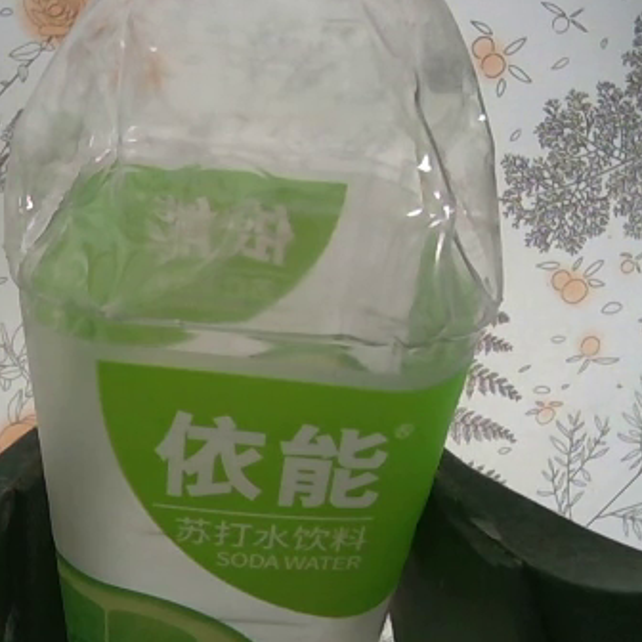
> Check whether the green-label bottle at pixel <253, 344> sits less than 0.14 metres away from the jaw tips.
Yes
